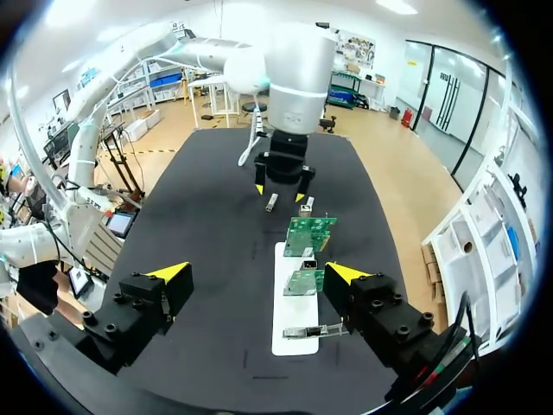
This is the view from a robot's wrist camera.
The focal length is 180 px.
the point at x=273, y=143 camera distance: 32.7cm
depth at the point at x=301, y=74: 21.0cm
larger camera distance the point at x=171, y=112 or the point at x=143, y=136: The point at x=171, y=112
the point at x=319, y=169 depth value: 54.8cm
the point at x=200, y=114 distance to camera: 267.0cm
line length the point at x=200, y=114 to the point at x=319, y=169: 279.6cm
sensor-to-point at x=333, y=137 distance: 69.6cm
